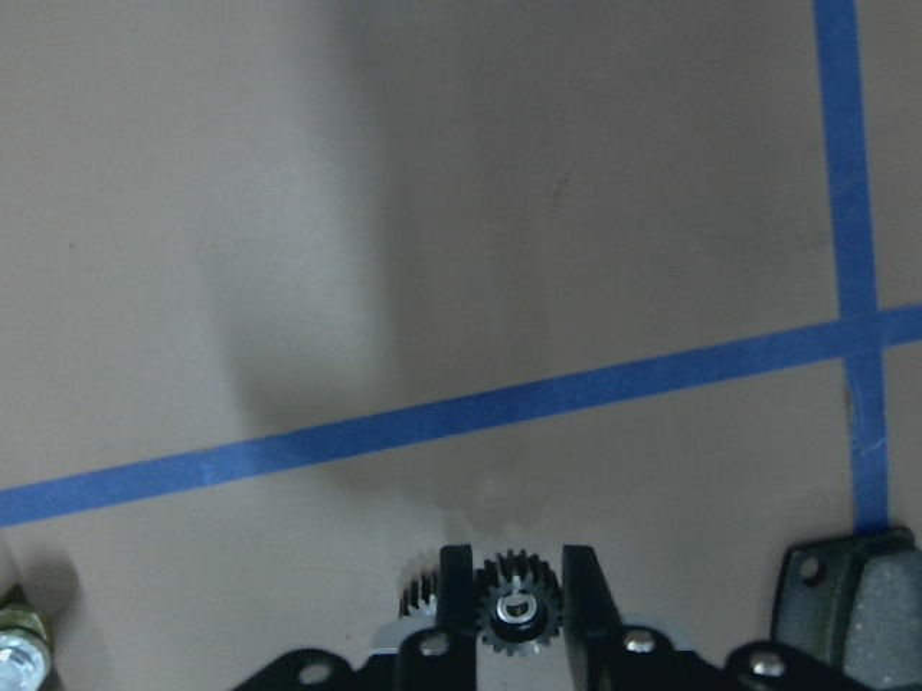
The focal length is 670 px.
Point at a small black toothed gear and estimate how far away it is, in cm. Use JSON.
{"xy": [520, 611], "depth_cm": 15.6}
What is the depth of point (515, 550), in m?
0.18
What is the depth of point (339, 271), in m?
0.16
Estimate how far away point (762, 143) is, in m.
0.16
